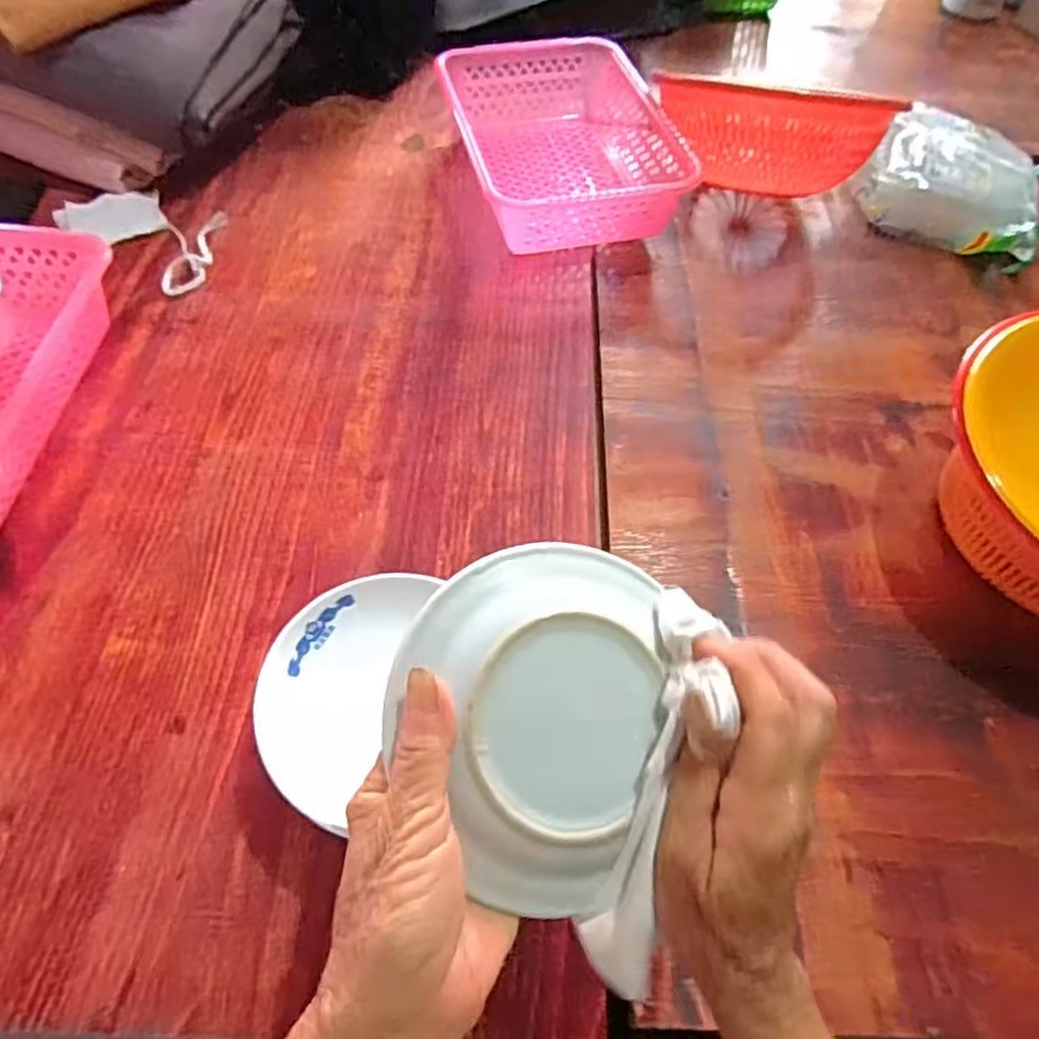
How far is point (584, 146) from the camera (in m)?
0.734
